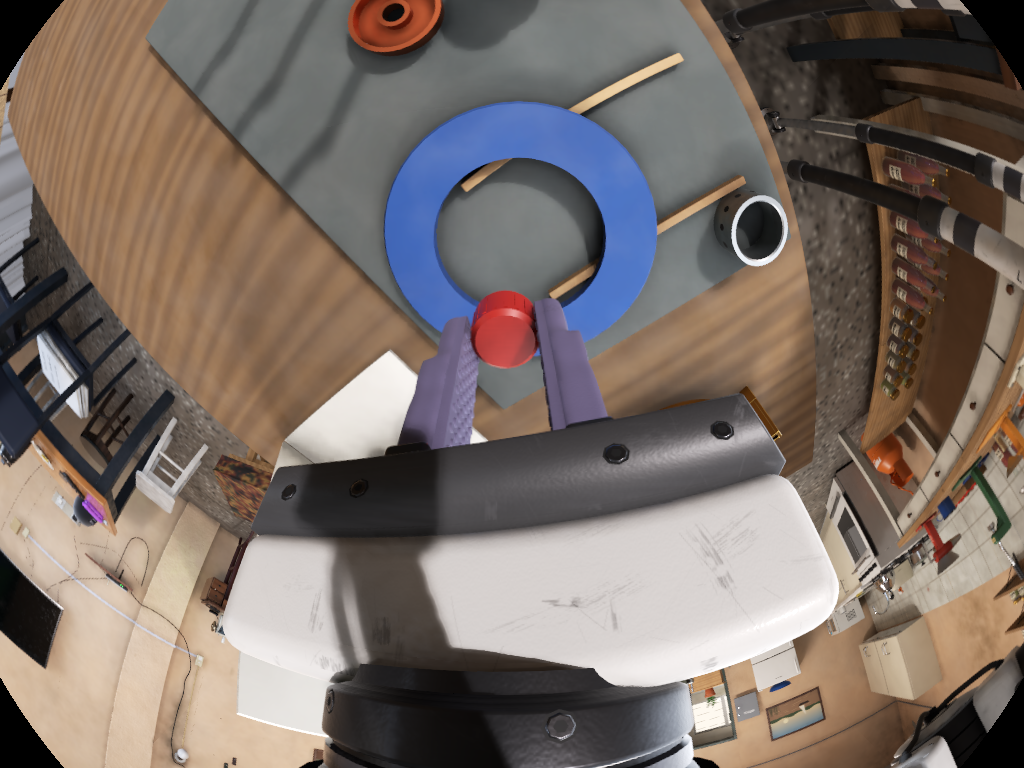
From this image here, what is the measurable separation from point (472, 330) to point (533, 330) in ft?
0.08

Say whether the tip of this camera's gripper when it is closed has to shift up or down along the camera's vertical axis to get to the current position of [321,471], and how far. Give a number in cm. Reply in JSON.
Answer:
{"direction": "down", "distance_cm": 4.4}

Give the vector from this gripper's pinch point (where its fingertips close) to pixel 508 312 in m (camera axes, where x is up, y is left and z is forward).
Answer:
(0.003, -0.001, -0.017)

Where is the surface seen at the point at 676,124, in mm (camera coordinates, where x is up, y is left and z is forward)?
(159, -101, 160)

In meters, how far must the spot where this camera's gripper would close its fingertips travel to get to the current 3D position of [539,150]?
0.10

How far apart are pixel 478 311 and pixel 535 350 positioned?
0.093ft

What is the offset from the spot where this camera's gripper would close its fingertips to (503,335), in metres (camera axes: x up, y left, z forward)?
(-0.005, 0.001, -0.012)

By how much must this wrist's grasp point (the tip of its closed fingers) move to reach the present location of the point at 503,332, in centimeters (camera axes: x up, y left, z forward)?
(-0.4, 0.0, -1.3)

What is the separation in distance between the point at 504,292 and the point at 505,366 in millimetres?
31

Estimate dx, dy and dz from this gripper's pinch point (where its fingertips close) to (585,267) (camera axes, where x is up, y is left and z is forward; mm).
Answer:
(52, -51, 69)

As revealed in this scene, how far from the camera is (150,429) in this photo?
3.825 feet

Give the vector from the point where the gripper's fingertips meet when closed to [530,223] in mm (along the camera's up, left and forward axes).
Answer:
(75, -14, 54)

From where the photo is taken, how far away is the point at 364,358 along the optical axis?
27.6 cm

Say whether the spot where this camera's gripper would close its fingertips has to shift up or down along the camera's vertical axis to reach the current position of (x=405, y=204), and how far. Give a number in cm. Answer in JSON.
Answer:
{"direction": "up", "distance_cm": 8.2}

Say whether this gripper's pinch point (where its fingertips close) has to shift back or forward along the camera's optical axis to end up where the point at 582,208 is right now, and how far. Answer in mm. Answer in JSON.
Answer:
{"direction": "forward", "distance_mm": 48}

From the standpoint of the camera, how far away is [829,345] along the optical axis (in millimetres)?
1211

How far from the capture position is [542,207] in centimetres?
19.9

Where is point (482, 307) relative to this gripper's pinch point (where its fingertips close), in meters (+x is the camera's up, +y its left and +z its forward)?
(0.007, 0.009, -0.008)

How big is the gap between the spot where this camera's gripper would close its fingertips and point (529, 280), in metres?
0.09

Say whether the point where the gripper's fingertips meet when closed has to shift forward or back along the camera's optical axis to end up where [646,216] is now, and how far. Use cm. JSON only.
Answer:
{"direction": "forward", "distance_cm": 3.3}
